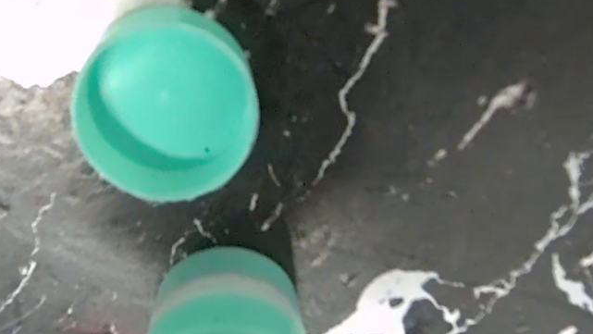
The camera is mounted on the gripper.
For the round teal cap at <165, 103> versus the teal plastic stamp in the camera frame, the vertical direction is up.
Answer: to be horizontally centred in the photo, the round teal cap at <165, 103> moves right.
